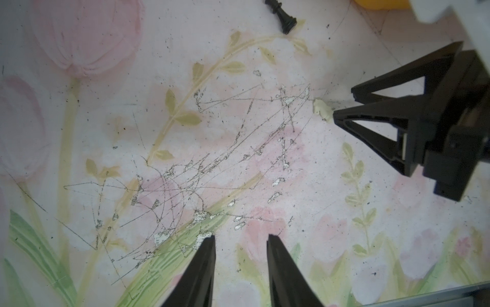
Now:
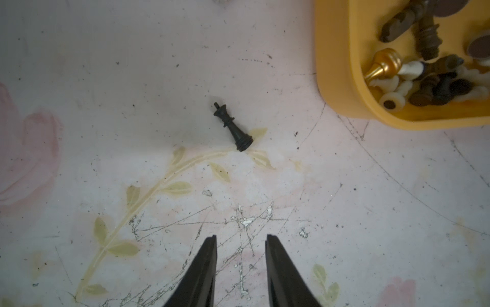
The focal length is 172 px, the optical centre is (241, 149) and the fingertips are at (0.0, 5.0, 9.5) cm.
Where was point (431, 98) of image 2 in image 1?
out of view
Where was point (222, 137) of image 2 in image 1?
[270, 25]
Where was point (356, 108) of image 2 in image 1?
out of view
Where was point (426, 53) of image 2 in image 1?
out of view
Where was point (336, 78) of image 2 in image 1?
out of view
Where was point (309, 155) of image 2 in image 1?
[338, 44]
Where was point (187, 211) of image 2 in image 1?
[241, 88]
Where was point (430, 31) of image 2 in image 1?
out of view
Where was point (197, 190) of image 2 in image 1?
[249, 69]
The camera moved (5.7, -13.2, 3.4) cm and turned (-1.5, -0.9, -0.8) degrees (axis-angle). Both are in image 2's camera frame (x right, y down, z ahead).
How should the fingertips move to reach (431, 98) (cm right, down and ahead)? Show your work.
In image 1: out of view, so can't triangulate
Estimated depth: about 16.5 cm
Right of the camera: about 18.3 cm
Down from the camera: about -4.6 cm
From the fingertips = (right, down, depth) - fingertips = (18.3, -4.6, 16.5) - (0.0, 5.0, 9.5) = (18.3, -9.6, 7.0) cm
Is that point where the fingertips would close? no
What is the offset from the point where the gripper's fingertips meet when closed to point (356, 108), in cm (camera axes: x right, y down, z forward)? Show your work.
In image 1: out of view, so can't triangulate
Estimated depth: about 12.9 cm
Right of the camera: about 8.6 cm
Down from the camera: about -2.9 cm
From the fingertips = (right, down, depth) - fingertips = (8.6, -2.9, 12.9) - (0.0, 5.0, 9.5) = (8.6, -7.9, 3.4) cm
Is that point where the fingertips would close? no
